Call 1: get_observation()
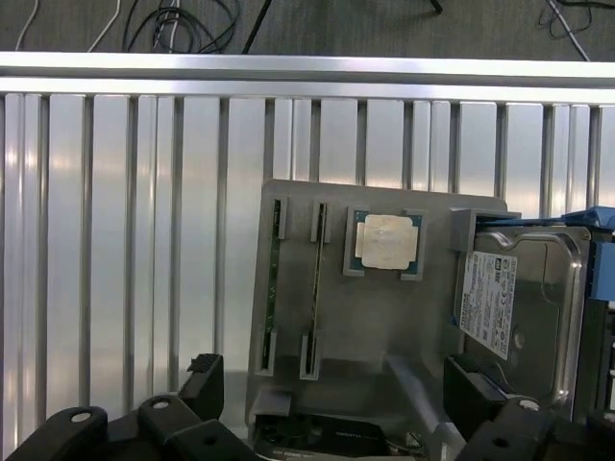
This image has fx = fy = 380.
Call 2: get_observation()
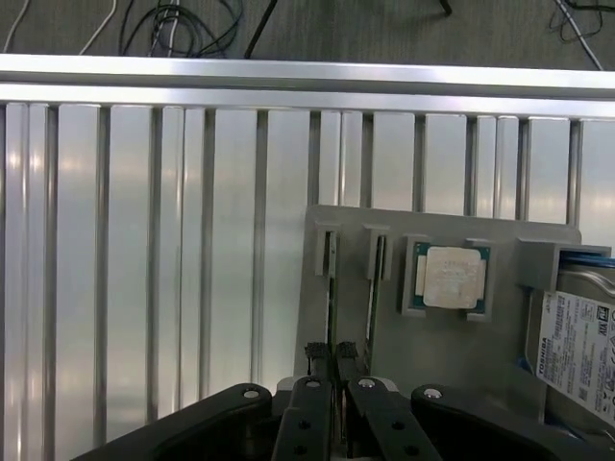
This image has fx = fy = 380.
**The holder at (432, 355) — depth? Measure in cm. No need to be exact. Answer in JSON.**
{"result_cm": 28}

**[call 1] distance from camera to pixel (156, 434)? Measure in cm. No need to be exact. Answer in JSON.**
{"result_cm": 9}

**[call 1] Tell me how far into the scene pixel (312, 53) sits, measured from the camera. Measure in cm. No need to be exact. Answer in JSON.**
{"result_cm": 117}

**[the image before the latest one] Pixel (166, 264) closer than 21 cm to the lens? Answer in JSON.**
{"result": false}

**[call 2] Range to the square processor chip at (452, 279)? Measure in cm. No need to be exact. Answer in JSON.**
{"result_cm": 27}

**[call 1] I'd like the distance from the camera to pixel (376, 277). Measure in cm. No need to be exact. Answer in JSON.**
{"result_cm": 32}

